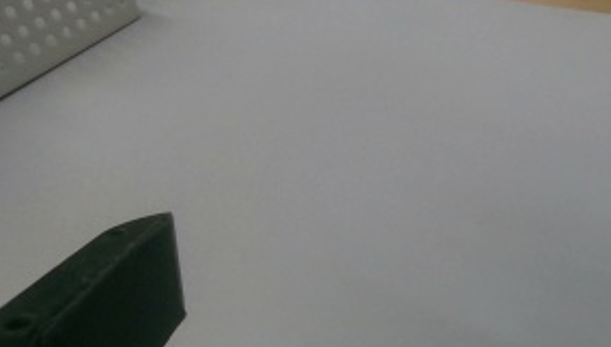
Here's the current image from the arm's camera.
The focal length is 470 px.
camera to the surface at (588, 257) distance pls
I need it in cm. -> Approximately 19.2 cm.
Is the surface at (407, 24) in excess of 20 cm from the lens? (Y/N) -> Y.
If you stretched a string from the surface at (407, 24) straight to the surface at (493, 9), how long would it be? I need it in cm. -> Approximately 6.9 cm.
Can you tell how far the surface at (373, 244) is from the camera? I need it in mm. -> Approximately 225 mm.
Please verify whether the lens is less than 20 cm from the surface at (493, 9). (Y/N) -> N.
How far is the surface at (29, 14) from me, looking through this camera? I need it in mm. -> Approximately 404 mm.
